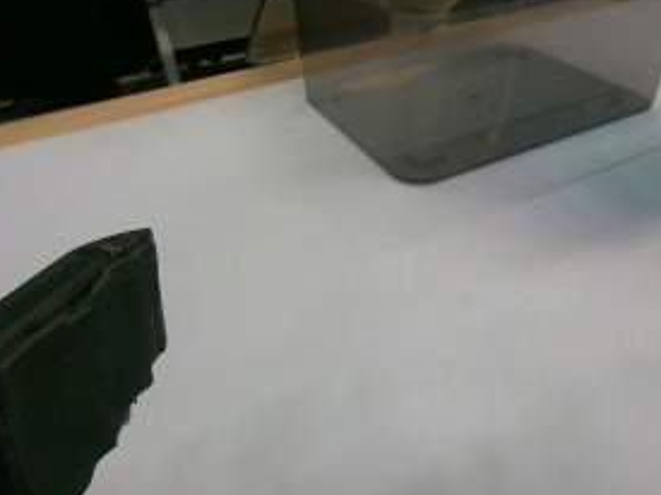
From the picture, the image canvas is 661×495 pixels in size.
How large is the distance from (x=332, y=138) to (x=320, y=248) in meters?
0.118

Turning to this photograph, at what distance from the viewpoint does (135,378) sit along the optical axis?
8.5 cm

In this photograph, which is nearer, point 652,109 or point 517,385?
point 517,385

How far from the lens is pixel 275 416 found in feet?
0.646

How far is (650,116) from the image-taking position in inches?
13.97

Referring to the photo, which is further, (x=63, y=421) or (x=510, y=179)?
(x=510, y=179)

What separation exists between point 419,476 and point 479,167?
0.201m

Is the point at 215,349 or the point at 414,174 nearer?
the point at 215,349

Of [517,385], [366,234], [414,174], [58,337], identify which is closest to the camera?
[58,337]

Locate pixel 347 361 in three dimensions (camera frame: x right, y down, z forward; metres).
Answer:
(0.007, 0.046, 0.213)

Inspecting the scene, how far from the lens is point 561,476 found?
0.555 feet

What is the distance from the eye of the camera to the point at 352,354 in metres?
0.216

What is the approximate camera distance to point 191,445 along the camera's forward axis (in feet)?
0.627

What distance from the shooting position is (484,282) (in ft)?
0.791

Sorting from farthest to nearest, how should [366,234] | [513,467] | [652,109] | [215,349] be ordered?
1. [652,109]
2. [366,234]
3. [215,349]
4. [513,467]

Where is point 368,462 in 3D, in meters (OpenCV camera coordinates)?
(0.014, 0.074, 0.180)

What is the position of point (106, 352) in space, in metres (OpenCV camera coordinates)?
(-0.032, 0.015, 0.077)

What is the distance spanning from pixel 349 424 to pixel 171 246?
0.465 ft

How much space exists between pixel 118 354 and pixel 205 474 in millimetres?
120

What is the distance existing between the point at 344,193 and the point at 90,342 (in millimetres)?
241

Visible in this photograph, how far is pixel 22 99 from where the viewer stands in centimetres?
162.0

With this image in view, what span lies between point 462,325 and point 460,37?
0.144 meters

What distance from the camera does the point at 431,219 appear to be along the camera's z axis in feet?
0.919
